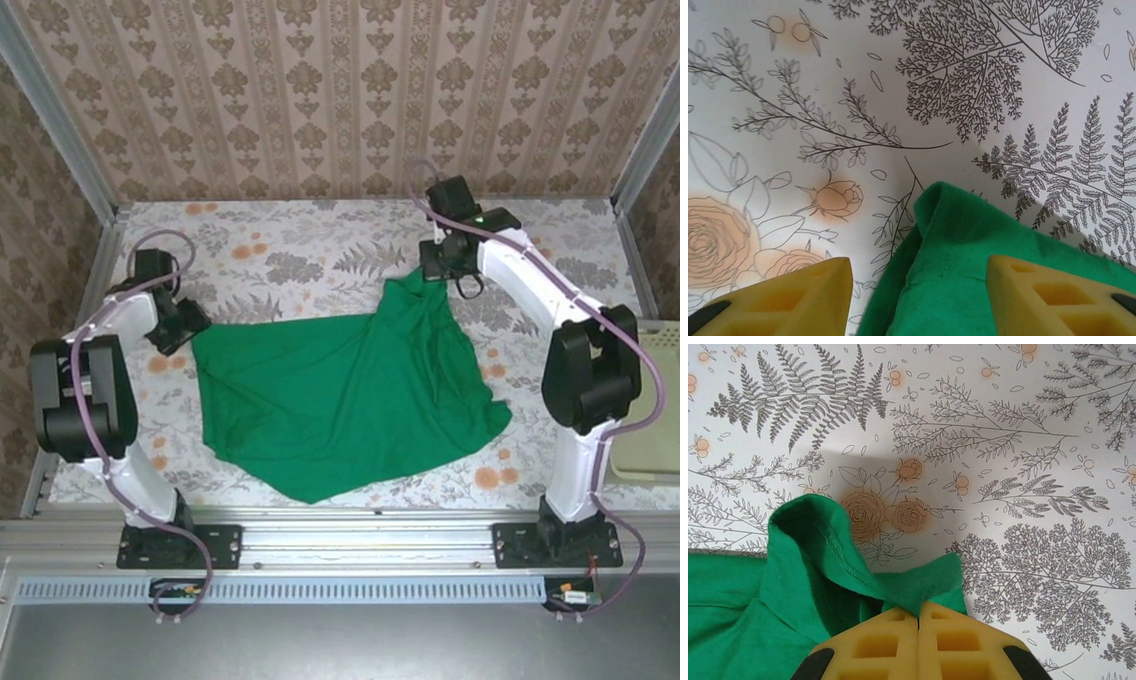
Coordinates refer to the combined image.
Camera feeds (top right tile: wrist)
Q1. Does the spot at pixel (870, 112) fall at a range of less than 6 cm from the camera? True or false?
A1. false

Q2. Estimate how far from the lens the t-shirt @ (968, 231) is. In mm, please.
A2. 117 mm

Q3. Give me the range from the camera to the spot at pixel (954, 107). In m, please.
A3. 0.120 m

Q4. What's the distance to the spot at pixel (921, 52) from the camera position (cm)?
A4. 11.3 cm

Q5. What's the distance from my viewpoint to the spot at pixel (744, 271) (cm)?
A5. 11.4 cm

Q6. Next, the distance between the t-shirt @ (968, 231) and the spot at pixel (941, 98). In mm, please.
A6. 59 mm

